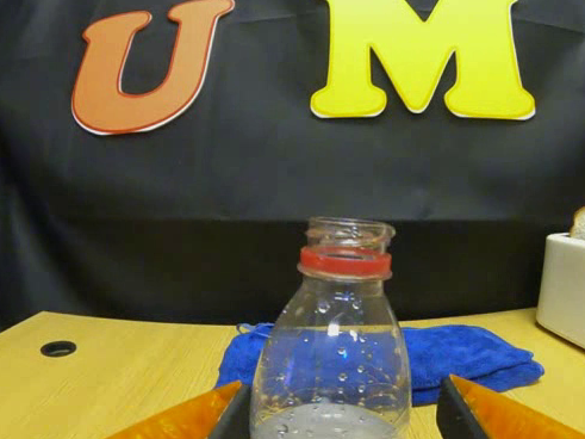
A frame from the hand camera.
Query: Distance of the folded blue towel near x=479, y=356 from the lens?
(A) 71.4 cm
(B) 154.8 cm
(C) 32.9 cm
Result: (C)
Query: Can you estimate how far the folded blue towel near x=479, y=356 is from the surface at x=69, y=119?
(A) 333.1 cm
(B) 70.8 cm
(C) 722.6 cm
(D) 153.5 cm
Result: (B)
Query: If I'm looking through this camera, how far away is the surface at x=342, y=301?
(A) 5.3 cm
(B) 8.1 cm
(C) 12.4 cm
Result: (C)
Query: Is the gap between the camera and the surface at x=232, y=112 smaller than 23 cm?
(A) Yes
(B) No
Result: (B)
